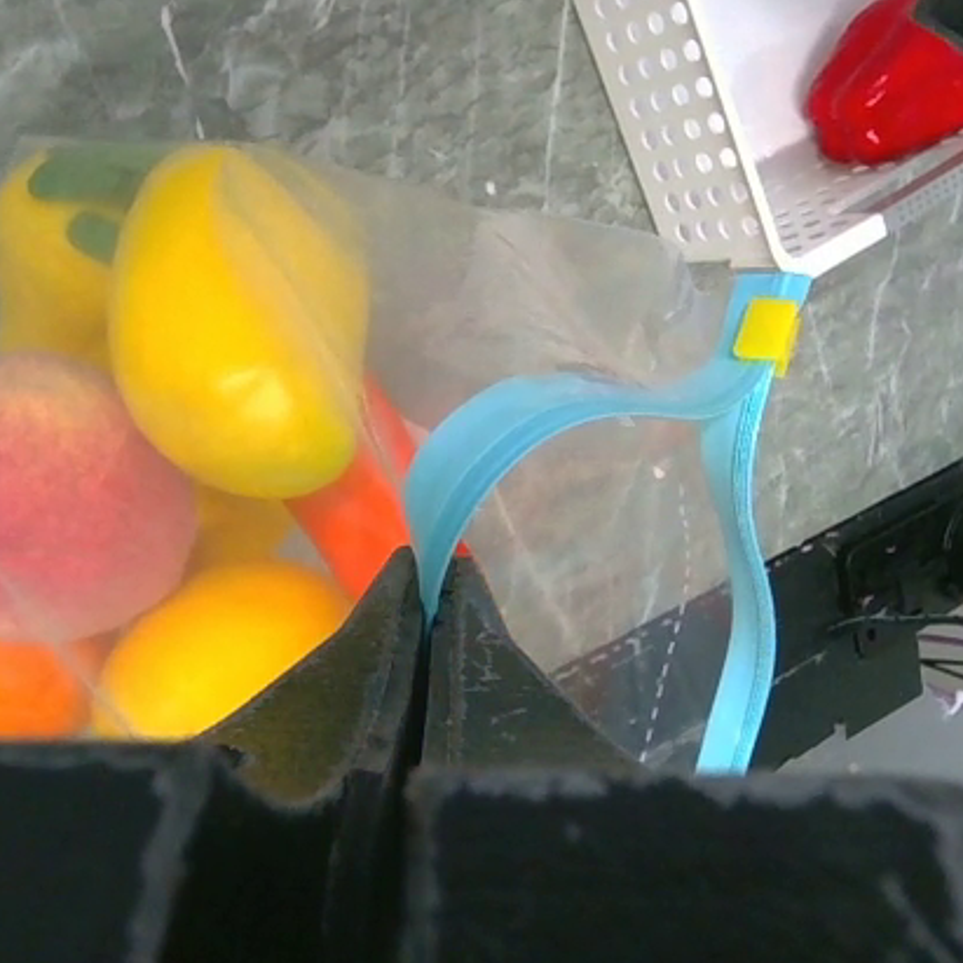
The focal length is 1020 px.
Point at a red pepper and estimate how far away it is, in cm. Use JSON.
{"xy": [903, 92], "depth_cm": 47.4}
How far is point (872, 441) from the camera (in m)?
0.571
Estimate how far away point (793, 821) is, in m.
0.033
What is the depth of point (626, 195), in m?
0.476
